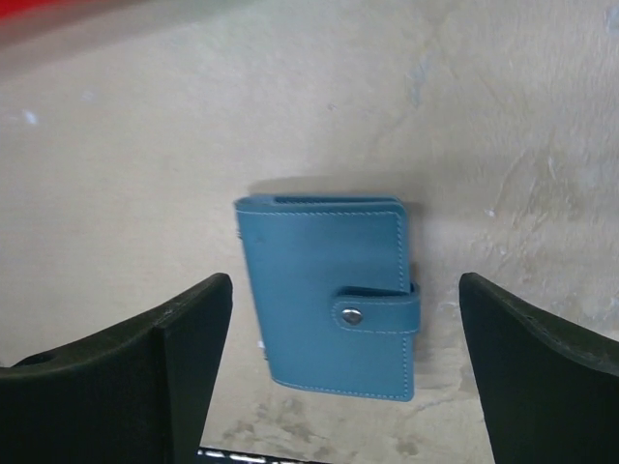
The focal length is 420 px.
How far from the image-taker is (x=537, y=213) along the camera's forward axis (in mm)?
167

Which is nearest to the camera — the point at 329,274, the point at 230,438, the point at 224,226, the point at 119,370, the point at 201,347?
the point at 119,370

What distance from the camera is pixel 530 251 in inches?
6.86

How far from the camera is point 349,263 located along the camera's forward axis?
0.603ft

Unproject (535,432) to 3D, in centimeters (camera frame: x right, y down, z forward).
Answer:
(4.8, 4.3, 8.3)

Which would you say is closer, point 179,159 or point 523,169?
point 523,169

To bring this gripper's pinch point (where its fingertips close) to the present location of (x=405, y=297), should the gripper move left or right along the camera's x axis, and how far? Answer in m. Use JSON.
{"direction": "right", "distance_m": 0.030}

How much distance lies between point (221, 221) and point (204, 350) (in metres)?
0.101

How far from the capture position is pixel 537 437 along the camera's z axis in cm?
8.3

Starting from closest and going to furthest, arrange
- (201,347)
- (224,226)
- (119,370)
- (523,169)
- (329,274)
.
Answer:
(119,370), (201,347), (523,169), (329,274), (224,226)

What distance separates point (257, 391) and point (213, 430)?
0.058 meters

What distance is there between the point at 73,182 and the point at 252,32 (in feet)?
0.419

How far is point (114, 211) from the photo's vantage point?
9.06 inches

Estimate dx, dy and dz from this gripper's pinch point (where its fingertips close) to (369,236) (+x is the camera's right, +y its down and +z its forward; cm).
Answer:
(1.3, -1.6, 2.7)

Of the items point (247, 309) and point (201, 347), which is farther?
point (247, 309)

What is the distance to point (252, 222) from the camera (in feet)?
0.630

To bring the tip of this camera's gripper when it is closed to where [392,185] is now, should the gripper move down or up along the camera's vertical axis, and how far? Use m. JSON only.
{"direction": "up", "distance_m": 0.038}

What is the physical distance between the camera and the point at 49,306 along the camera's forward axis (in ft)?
0.914

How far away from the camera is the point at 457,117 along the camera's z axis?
16.1 cm

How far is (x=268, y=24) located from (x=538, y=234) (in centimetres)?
14.0

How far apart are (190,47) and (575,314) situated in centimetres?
20.6

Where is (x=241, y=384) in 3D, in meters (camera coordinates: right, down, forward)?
(-0.041, 0.094, 0.262)

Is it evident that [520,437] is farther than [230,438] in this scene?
No

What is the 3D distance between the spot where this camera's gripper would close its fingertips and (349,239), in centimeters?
3.4

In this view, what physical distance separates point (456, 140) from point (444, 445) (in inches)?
7.06

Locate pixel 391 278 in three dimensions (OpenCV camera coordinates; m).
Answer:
(0.036, 0.020, 0.180)

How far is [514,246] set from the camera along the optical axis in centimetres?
17.5
